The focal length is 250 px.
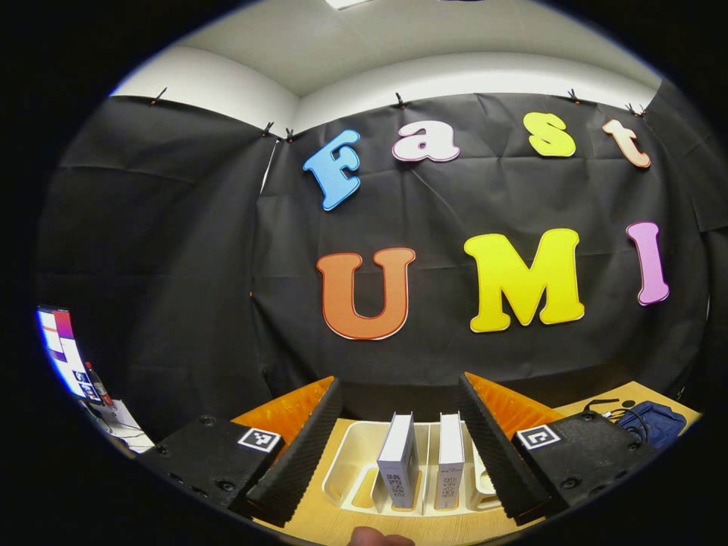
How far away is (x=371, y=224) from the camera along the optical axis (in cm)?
71.6

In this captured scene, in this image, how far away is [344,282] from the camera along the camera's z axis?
710mm

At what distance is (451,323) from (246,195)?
0.864 metres

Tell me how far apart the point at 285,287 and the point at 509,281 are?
66.5cm

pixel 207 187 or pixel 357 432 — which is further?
pixel 207 187

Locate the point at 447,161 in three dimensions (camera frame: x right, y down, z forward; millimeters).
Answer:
(249, -399, 655)

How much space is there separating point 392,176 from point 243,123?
2.491ft

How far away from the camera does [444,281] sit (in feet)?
2.006

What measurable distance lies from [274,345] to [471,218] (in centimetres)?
77.2

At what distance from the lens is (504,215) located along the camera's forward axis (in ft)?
1.871

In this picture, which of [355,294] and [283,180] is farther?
[283,180]

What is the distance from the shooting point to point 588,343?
1.393ft

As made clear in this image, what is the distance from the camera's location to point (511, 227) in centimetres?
55.9

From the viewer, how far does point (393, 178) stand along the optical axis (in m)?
0.712

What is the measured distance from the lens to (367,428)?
395mm

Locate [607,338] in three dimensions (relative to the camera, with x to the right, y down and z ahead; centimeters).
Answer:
(65.4, 21.0, 38.7)

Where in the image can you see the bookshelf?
(353, 463)

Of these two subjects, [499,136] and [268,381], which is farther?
[268,381]
